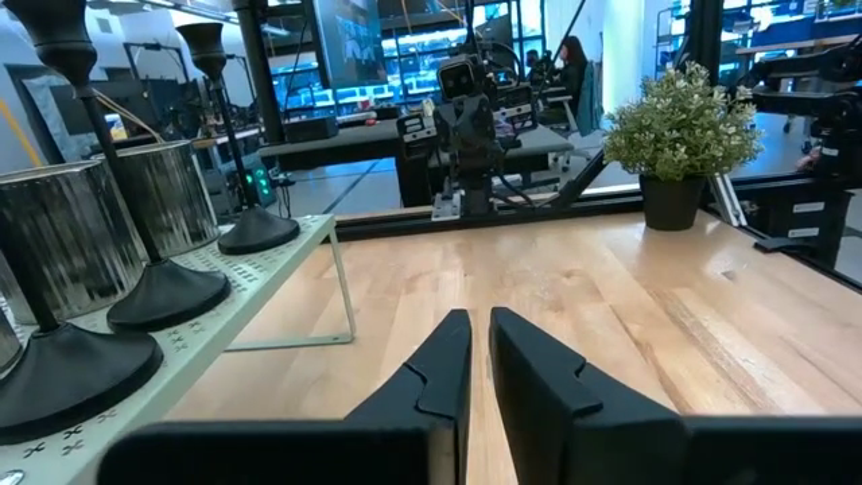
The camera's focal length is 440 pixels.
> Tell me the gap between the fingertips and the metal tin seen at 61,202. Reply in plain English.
28.5 centimetres in a straight line.
